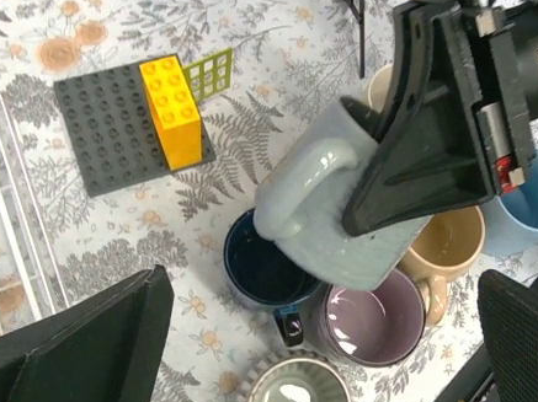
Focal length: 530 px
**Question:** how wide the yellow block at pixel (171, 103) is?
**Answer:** roughly 3.8cm

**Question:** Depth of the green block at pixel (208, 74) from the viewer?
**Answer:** roughly 51.2cm

